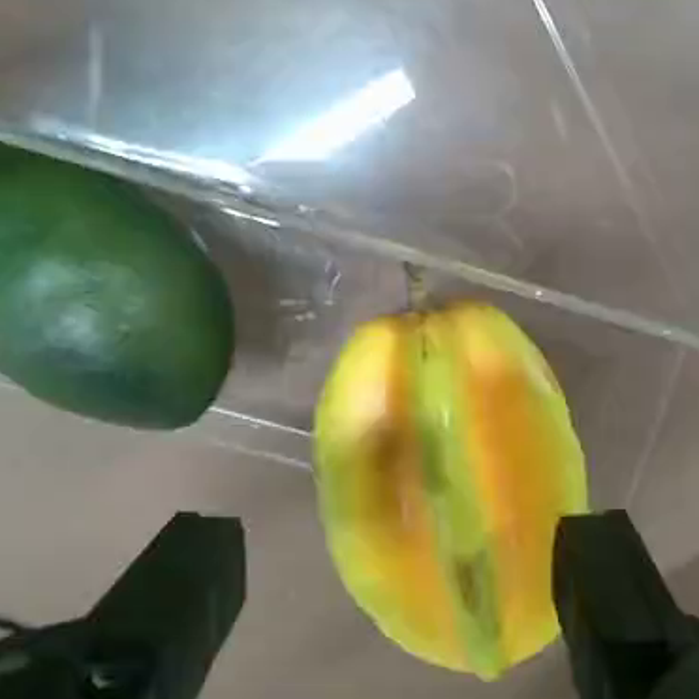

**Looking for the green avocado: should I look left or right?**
left

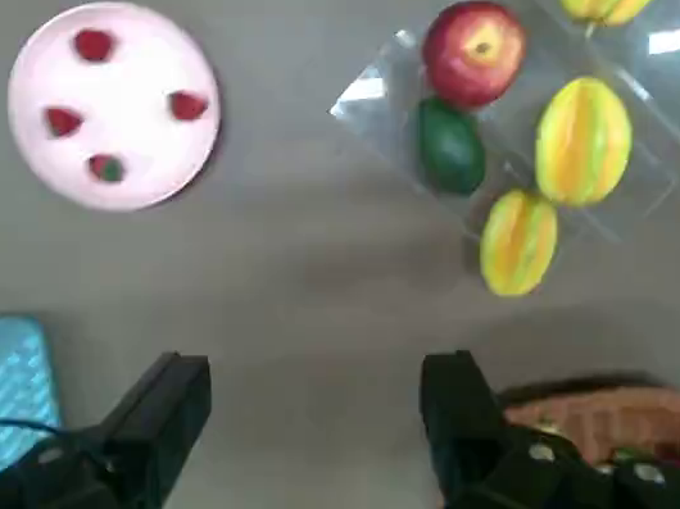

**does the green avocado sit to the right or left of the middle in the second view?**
right

